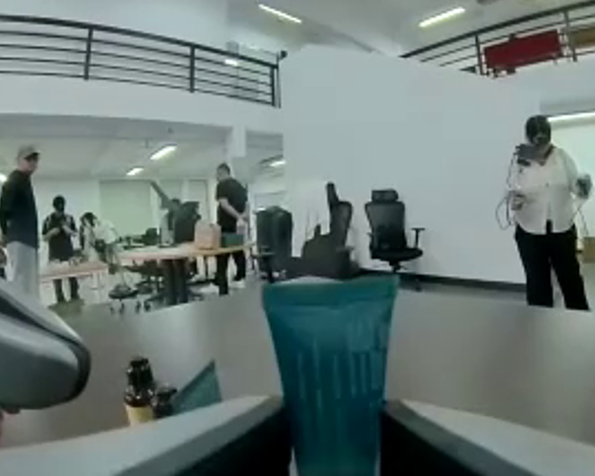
need distance the point at (x=498, y=109) to the upright teal tube at (x=328, y=381)
Report lengths in feet. No need to be exact. Answer: 12
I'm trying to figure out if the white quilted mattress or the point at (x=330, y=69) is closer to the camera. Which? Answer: Not found.
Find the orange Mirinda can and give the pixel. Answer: Not in frame.
